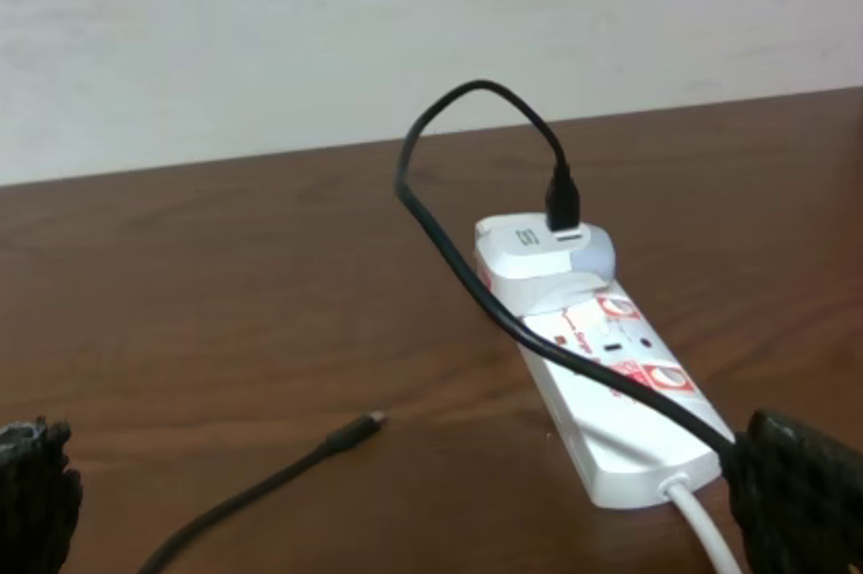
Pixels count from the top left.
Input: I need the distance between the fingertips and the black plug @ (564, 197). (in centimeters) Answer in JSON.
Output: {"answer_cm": 26.5}
